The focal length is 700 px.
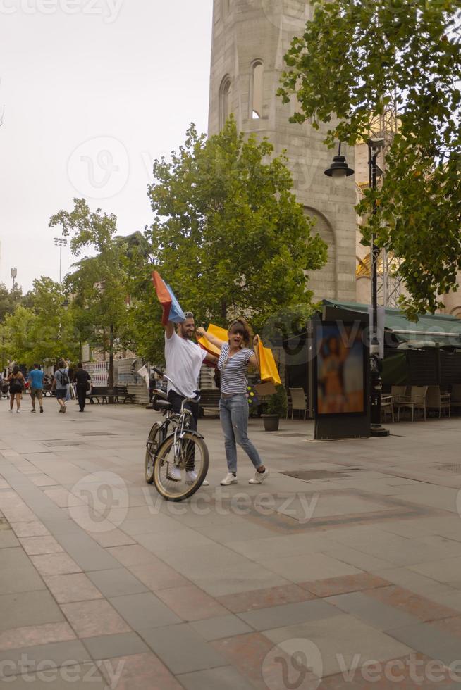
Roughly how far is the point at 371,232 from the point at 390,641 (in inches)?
346

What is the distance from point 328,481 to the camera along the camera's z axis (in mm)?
8492

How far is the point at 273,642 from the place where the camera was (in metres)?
3.41

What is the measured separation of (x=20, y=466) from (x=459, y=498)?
5.80m

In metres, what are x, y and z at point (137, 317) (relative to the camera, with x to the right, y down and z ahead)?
(-2.85, -0.83, 21.44)

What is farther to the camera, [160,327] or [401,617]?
[160,327]

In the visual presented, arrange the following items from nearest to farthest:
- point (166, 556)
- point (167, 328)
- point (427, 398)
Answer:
1. point (166, 556)
2. point (167, 328)
3. point (427, 398)

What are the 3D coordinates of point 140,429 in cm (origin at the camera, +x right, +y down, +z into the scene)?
(-214, 201, 1662)

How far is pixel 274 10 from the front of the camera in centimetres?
3059

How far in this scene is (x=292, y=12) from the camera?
30953mm

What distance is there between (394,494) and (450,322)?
1604cm

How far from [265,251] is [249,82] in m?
14.7

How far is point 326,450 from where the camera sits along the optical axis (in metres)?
12.0

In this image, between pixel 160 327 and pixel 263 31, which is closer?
pixel 160 327

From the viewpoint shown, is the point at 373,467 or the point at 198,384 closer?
the point at 198,384

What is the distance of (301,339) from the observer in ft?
71.3

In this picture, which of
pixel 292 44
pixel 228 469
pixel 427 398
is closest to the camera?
pixel 228 469

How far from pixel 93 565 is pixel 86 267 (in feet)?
96.8

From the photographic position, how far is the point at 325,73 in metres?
10.4

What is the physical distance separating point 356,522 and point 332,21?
7579mm

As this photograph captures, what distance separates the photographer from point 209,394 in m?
22.1

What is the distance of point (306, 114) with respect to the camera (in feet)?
36.9

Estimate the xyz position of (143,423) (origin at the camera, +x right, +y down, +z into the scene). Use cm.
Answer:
(-235, 212, 1880)
